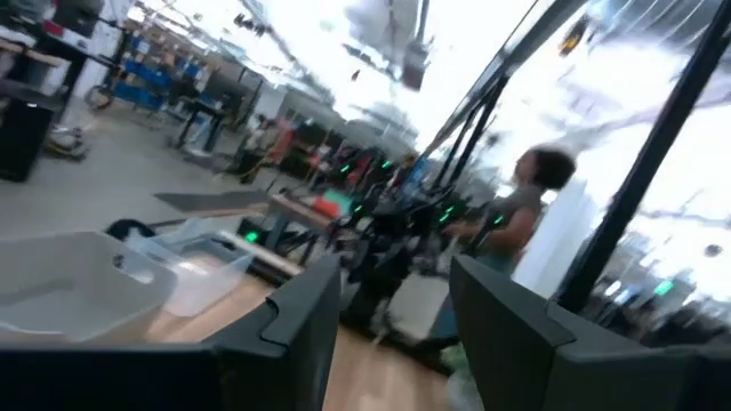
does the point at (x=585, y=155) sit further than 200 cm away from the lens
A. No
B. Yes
B

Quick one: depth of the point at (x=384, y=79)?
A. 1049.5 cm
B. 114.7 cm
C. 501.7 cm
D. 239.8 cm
C

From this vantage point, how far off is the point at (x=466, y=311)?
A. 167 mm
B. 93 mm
B

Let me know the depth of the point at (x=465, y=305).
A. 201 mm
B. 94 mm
B

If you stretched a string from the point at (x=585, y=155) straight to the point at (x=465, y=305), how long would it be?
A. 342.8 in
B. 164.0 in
B

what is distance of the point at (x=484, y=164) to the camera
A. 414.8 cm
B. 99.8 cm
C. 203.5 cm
A

